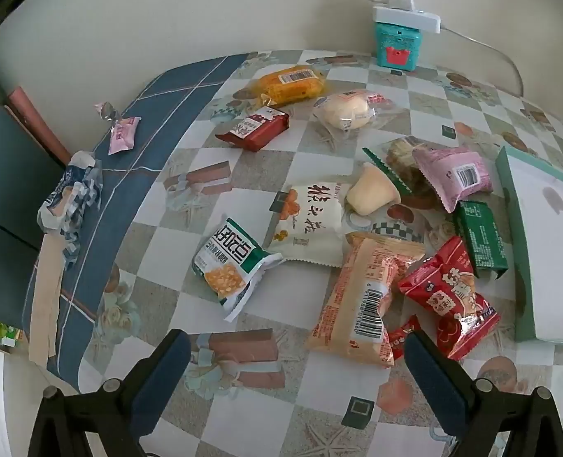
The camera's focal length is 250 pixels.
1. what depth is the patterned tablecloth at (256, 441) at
Roughly 14.8 cm.
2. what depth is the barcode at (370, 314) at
Roughly 15.0 cm.
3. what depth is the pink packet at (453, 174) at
Roughly 18.3 cm.
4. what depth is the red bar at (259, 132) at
Roughly 28.3 cm.
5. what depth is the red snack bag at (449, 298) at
Roughly 14.4 cm.
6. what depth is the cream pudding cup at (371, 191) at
Roughly 20.9 cm.
